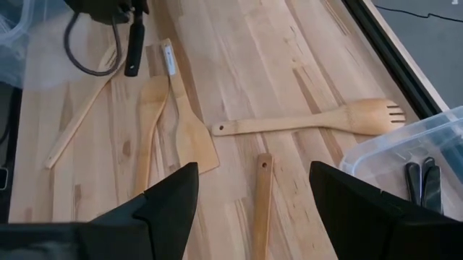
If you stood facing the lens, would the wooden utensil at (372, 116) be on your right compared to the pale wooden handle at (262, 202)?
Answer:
no
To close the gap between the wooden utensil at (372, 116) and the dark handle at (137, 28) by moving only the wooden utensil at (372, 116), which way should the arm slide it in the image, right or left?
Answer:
left
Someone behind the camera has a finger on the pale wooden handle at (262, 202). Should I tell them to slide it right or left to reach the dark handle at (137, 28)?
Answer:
left
